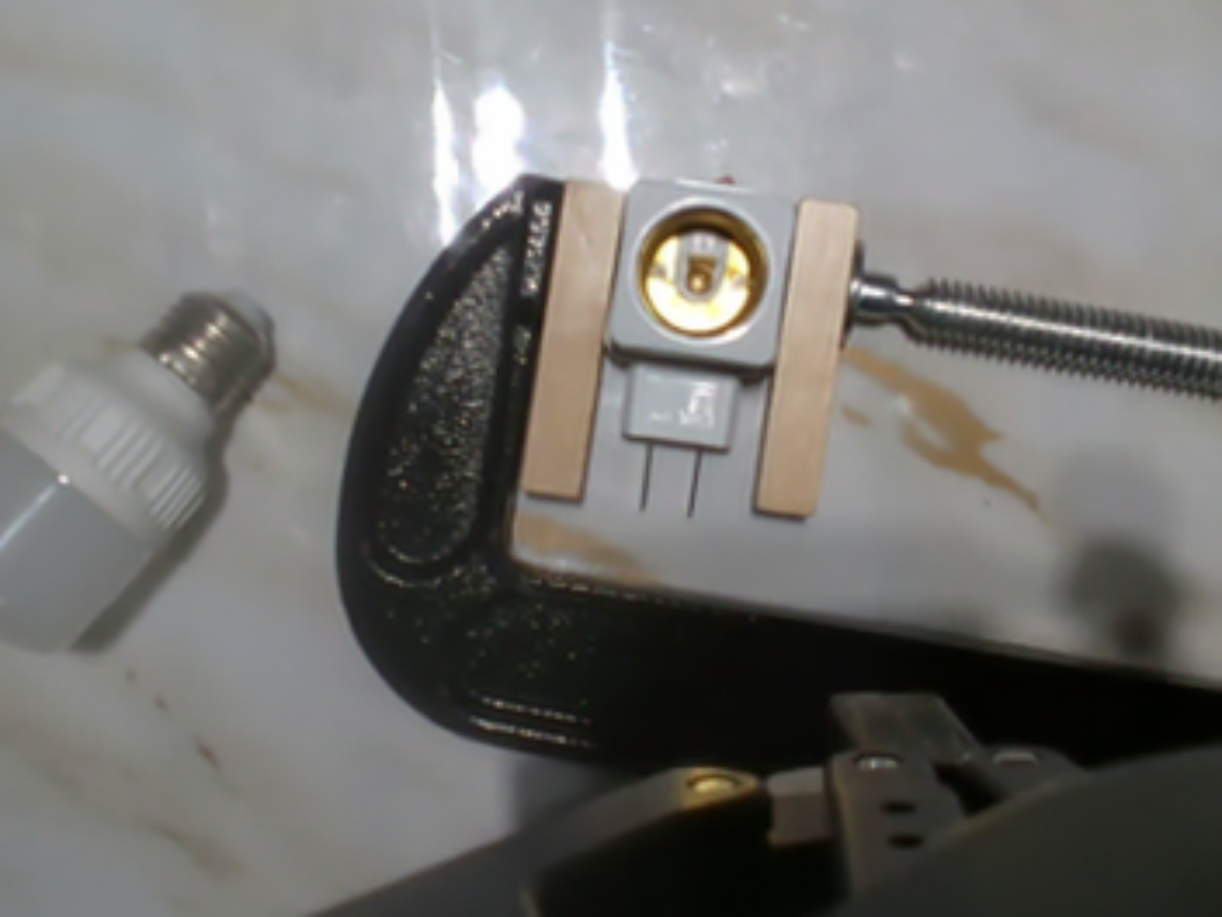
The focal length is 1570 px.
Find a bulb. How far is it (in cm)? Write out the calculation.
Pixel: (78, 484)
Endpoints: (31, 382), (181, 532)
Size in the image = sqrt((181 - 31)^2 + (532 - 382)^2) = 212 px
Real size ≈ 4.7 cm
Distance = focal length * real size / size in the image = 1570 * 4.7 / 212 = 34.8 cm
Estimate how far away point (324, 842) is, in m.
0.395
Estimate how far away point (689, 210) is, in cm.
36.0
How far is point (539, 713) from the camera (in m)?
0.383
